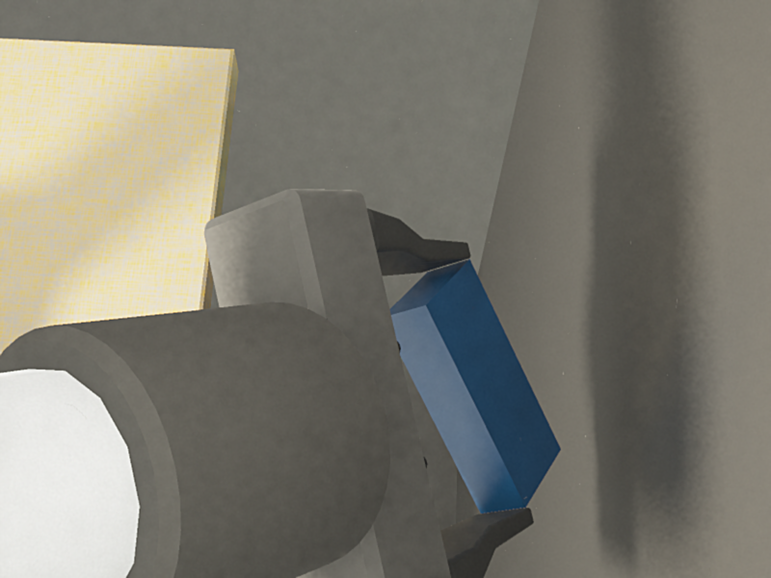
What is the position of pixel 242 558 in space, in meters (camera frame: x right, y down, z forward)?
(-0.031, 0.058, 0.235)

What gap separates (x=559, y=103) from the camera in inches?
22.76

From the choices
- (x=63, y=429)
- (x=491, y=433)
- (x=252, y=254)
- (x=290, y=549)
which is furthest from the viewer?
(x=491, y=433)

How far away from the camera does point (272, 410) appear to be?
0.794ft

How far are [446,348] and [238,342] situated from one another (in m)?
0.111

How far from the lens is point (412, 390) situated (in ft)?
4.294

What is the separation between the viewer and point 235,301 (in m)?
0.305

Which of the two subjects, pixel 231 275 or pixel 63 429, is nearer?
pixel 63 429

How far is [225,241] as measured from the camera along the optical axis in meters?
0.306

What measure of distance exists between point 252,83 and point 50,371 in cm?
128.0

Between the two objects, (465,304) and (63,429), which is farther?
(465,304)

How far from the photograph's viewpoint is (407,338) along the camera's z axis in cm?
35.4

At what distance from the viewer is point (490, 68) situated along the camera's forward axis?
1484 millimetres

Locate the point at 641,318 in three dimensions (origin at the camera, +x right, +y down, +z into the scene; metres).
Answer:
(0.085, 0.010, 0.362)

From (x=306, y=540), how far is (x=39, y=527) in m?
0.072

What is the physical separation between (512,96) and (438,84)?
0.100 metres

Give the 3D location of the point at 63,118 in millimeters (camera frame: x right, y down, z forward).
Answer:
(-211, -111, 716)

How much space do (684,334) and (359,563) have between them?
11.0 centimetres

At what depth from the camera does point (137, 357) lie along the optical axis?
226mm

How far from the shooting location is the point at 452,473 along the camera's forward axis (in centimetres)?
127.1

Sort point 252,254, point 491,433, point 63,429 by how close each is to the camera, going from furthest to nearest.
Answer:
1. point 491,433
2. point 252,254
3. point 63,429

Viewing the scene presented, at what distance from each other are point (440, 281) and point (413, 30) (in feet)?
3.934
